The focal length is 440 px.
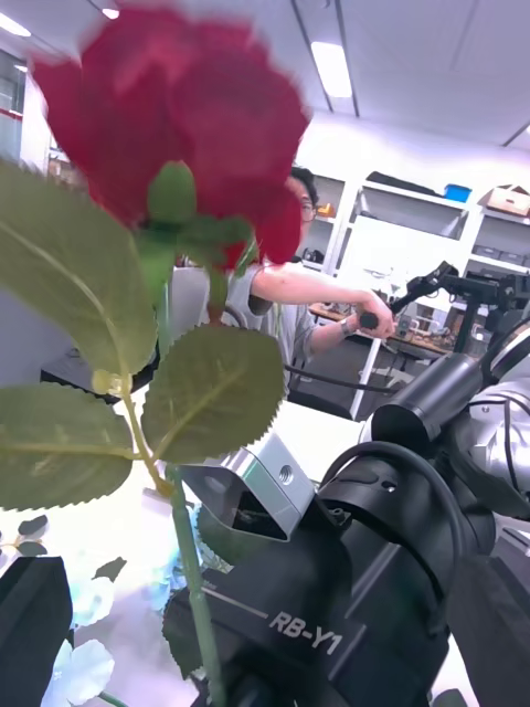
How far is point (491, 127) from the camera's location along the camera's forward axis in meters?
4.838

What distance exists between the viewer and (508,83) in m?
3.855

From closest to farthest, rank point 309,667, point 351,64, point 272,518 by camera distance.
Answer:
1. point 309,667
2. point 272,518
3. point 351,64

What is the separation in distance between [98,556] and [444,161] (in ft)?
19.937

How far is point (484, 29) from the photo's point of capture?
10.498 feet

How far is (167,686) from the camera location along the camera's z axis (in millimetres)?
408

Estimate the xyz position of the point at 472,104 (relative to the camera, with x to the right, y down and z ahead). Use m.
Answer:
(2.160, -2.577, 4.418)

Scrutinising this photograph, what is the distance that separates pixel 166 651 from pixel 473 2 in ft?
13.273

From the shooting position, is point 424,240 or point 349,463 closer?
point 349,463

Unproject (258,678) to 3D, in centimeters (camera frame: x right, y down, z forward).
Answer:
(-0.1, 11.6, 15.3)

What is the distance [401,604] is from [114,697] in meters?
0.362

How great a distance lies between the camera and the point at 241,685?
154 mm

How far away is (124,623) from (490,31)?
14.059ft

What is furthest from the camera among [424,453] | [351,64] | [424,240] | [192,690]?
[351,64]

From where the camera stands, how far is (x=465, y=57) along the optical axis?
3625 mm

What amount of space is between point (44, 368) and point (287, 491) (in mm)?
2420

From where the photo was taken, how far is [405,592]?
169mm

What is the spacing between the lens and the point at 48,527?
554 millimetres

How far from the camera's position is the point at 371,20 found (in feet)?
11.221

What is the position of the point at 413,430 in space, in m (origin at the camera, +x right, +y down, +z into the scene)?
(0.084, 0.042, 0.240)

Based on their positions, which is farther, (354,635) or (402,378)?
(402,378)

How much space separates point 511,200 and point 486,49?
201.4cm

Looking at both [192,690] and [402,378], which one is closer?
[192,690]
